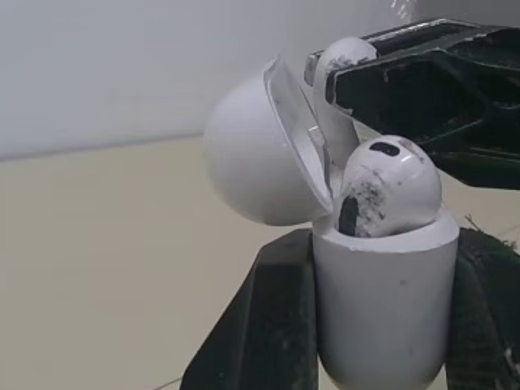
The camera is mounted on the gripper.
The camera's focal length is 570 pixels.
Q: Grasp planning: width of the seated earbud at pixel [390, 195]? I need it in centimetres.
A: 1.4 cm.
